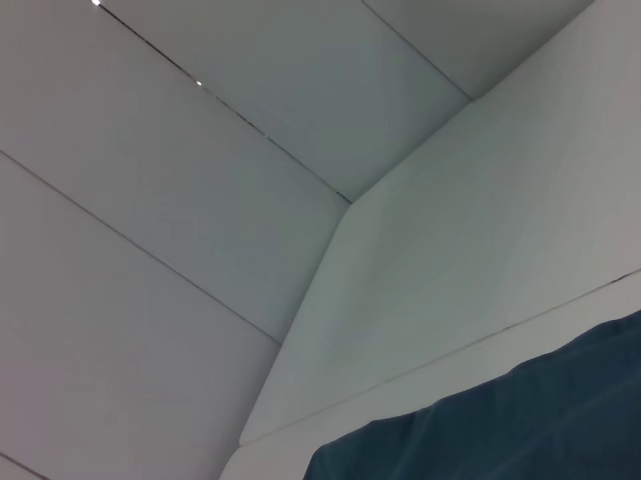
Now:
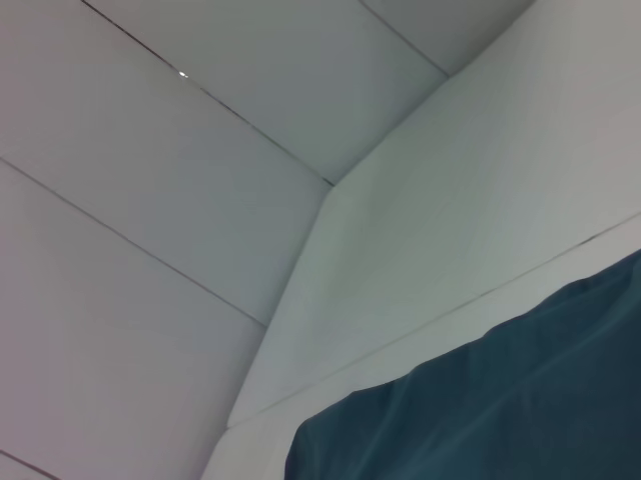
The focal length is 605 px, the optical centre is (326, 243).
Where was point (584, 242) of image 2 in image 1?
[616, 282]
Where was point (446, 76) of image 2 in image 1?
[468, 98]
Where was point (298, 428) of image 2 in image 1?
[315, 453]
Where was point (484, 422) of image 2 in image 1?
[511, 464]
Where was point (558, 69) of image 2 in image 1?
[586, 99]
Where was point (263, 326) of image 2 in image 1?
[278, 343]
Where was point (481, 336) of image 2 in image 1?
[507, 372]
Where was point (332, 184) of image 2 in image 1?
[349, 202]
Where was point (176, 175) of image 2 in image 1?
[195, 190]
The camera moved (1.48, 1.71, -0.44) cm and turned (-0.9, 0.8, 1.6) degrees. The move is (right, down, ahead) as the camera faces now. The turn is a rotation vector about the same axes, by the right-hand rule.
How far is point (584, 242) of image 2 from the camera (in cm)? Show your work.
Match in image 1: (616, 282)
Lens distortion: small
Without the rotation = (616, 282) rotated by (0.9, -0.8, -1.6) degrees = (606, 264)
Disparity in x = 606 - 584 = 22 px
Pixels from centre = 606 - 326 = 280 px
Depth = (focal length * move right - pixels from centre * move ahead) / disparity = (605 * 1.48 - 280 * (-0.44)) / 22 = (895.4 - (-123.2)) / 22 = 1018.6 / 22 = 46.3 cm
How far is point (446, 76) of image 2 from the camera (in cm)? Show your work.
Match in image 1: (468, 98)
Lens distortion: small
Without the rotation = (468, 98) rotated by (0.9, -0.8, -1.6) degrees = (455, 85)
Disparity in x = 455 - 446 = 9 px, too small to triangulate
Depth by eye: about 104.6 cm
